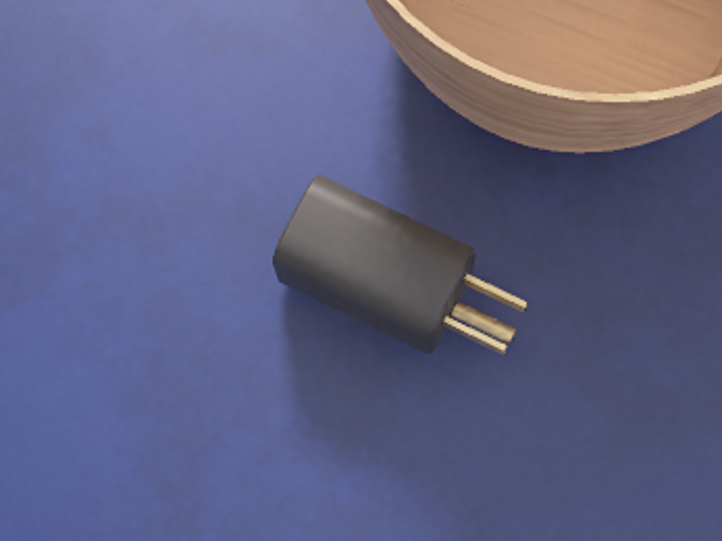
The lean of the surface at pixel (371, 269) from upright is 87 degrees.
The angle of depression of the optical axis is 77 degrees.
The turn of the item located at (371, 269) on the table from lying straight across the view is 27 degrees.
